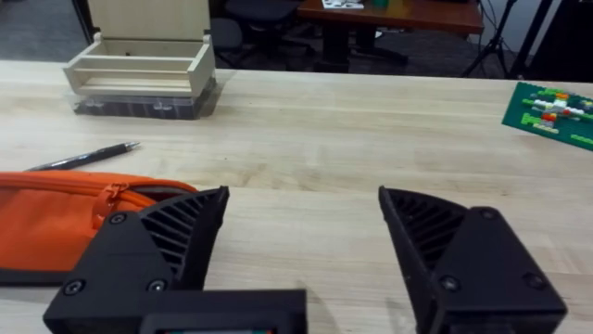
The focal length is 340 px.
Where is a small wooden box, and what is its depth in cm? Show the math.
Location: (146, 58)
Edges: (86, 48), (212, 48)
Apparent span = 212 - 86 = 126 px
Real span ≈ 19.0 cm
Distance from the camera = focal length · real span / apparent span = 340 · 19.0 / 126 = 51.3 cm
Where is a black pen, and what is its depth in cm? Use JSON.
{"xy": [116, 149], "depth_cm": 44.3}
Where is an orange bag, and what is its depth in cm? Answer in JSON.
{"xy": [58, 203], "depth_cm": 27.5}
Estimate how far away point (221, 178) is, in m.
0.41
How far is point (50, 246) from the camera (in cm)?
27.4
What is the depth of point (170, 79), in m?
0.50
